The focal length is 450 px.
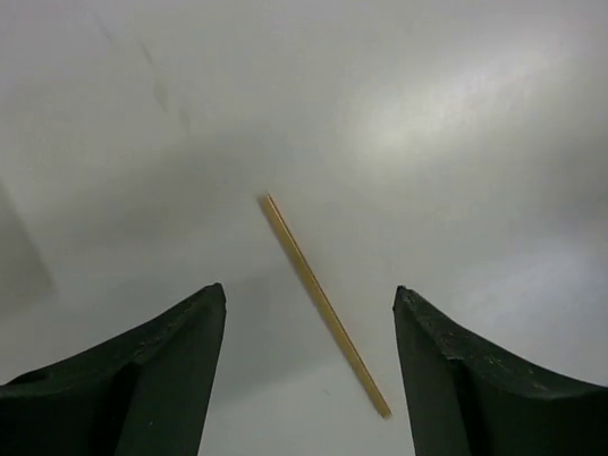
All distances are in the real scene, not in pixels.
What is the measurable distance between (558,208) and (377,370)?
0.15 meters

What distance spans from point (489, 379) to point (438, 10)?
0.24 metres

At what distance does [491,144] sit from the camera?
25.6 cm

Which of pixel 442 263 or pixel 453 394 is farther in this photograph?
pixel 442 263

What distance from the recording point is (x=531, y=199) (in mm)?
259

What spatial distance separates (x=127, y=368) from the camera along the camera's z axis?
83 mm

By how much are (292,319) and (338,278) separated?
0.04 m

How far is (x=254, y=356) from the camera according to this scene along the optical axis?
27.6cm

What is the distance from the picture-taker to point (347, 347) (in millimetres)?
270

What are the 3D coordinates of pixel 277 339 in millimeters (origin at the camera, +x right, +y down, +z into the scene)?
(-16, 69, 274)

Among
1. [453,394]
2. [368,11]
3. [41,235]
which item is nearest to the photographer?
[453,394]

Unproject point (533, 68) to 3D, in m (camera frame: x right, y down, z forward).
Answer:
(0.133, -0.092, 0.251)

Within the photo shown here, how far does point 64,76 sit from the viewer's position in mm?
261

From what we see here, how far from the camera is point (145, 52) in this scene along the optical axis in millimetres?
258

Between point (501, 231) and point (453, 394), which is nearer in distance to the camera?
point (453, 394)

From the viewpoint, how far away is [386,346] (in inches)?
10.73

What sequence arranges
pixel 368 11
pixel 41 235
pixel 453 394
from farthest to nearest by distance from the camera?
pixel 41 235
pixel 368 11
pixel 453 394

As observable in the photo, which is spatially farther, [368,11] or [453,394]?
[368,11]

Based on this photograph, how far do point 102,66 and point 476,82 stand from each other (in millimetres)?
214

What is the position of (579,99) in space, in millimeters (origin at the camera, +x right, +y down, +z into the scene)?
(161, -75, 251)

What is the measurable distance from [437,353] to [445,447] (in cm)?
1.8

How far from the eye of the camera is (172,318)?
11.3cm

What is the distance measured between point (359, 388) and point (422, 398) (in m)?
0.18
